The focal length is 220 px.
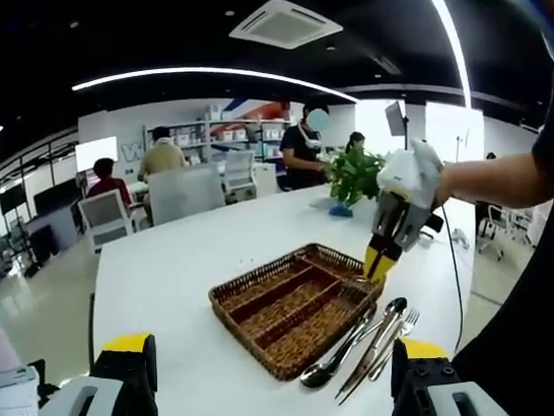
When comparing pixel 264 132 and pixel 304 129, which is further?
pixel 264 132

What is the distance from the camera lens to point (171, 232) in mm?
869

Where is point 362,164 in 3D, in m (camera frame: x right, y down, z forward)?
(0.352, -0.185, 0.828)

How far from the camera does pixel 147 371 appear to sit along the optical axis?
0.059 metres

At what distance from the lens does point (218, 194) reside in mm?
1271

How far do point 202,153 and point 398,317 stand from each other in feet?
15.499

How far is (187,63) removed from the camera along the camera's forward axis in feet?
8.965

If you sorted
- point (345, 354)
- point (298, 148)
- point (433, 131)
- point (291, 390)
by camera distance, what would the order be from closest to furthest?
point (291, 390) < point (345, 354) < point (298, 148) < point (433, 131)

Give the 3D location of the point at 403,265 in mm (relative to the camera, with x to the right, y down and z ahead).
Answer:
(396, 168, 569)

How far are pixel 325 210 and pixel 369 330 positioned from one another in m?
0.760

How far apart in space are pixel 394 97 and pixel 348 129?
1.621m

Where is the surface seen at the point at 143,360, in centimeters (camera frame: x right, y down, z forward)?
(-5.9, 6.4, 6.2)

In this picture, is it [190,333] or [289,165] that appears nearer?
[190,333]

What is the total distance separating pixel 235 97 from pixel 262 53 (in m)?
1.709

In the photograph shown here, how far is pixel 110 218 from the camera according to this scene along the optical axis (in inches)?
58.17

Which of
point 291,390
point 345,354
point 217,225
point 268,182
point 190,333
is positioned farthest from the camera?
point 268,182

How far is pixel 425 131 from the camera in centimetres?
409.6

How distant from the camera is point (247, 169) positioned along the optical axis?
2.758 meters

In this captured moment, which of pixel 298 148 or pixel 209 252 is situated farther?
pixel 298 148

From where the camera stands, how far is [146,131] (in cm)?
361.8

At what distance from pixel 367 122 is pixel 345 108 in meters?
0.786

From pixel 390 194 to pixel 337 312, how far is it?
0.282 meters

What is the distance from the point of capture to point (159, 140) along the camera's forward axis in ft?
6.227
